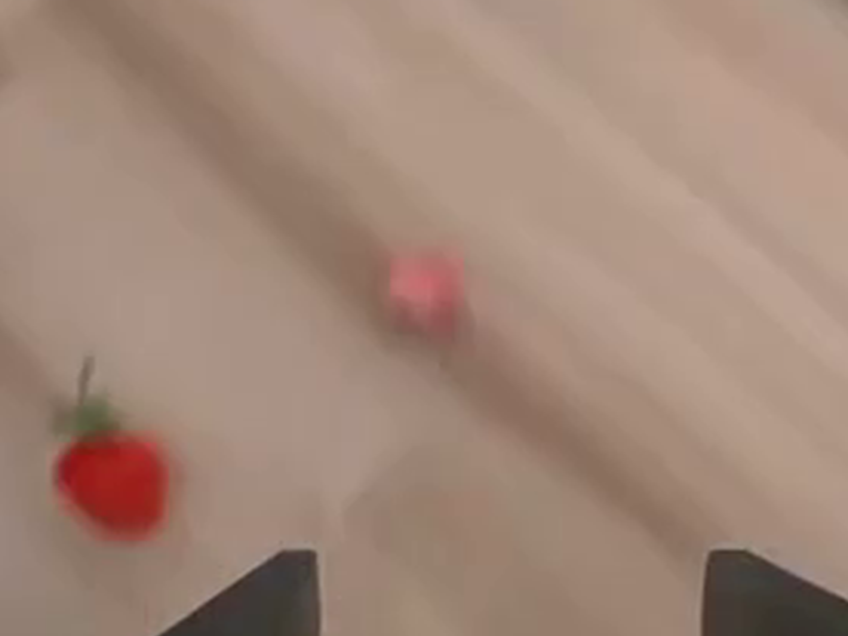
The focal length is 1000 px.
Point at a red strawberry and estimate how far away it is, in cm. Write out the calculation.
Location: (109, 477)
Endpoints: (61, 493), (136, 433)
Span in the image = √((136 - 61)² + (493 - 433)²) = 96 px
Actual span ≈ 3.5 cm
Distance = focal length × actual span / span in the image = 1000 × 3.5 / 96 = 36.5 cm
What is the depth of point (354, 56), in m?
0.452
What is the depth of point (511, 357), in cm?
42.0
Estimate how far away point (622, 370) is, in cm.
42.2
